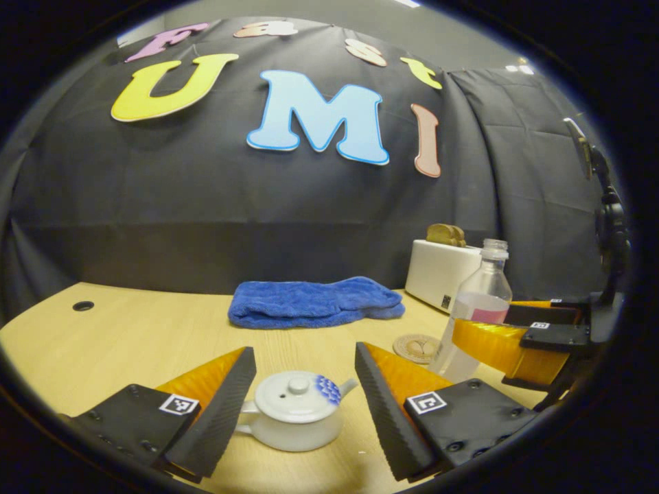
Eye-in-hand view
[INFO] depth reading for the white teapot seen at <294, 415>: 9.5 centimeters
[INFO] the coaster seen at <417, 346> observed depth: 28.6 centimeters
[INFO] closer to camera (the spot at pixel <471, 151> vs the spot at pixel <223, 138>): the spot at pixel <223, 138>
[INFO] the spot at pixel <195, 254> camera range: 42.1 centimeters
